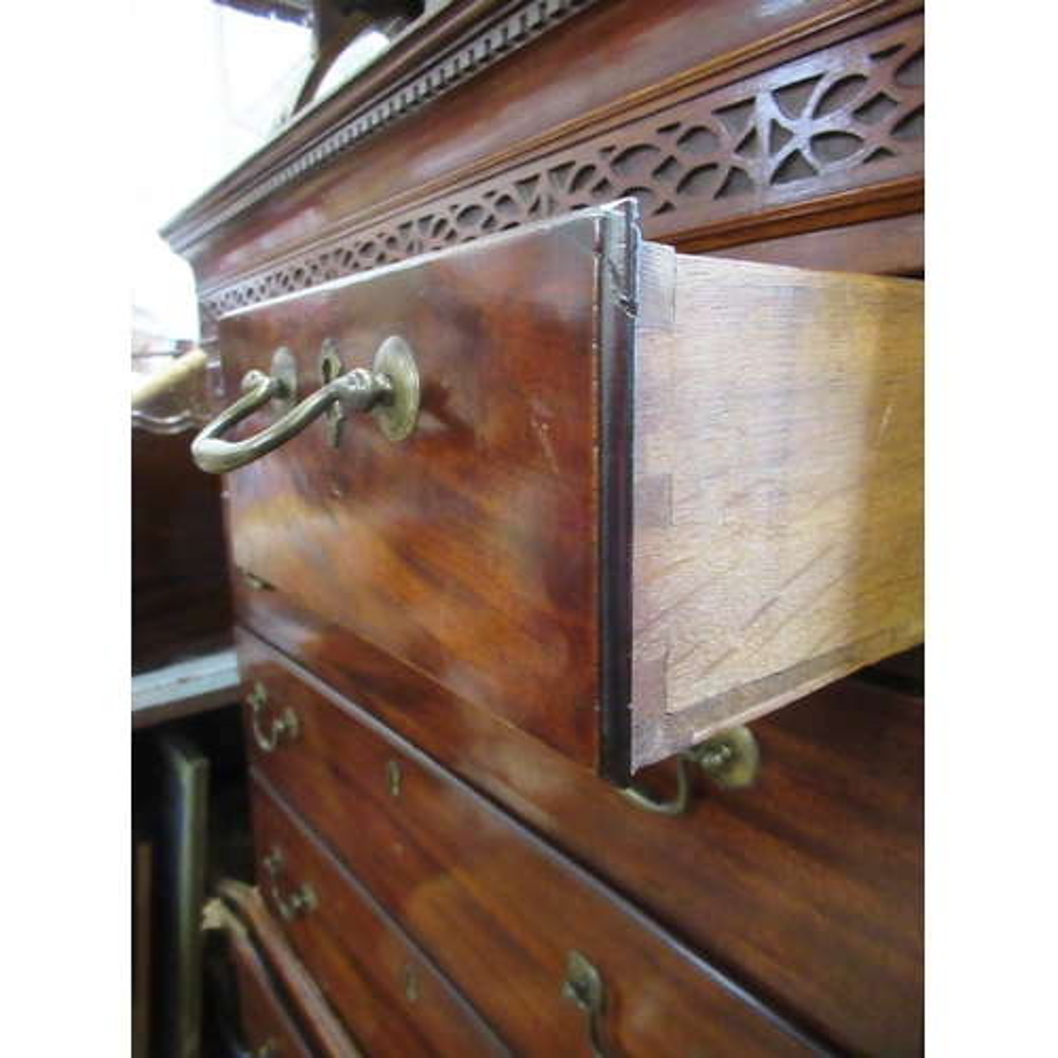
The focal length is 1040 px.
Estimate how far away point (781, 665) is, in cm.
48.9
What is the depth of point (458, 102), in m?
0.79
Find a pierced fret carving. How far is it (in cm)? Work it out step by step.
Location: (678, 159)
Endpoints: (202, 305), (919, 89)
Size in pixels = √((919 - 202)² + (305 - 89)²) = 749 px
Real size ≈ 43.1 cm
Depth = focal length · real size / size in pixels = 1040 · 43.1 / 749 = 59.8 cm
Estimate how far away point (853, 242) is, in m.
0.56
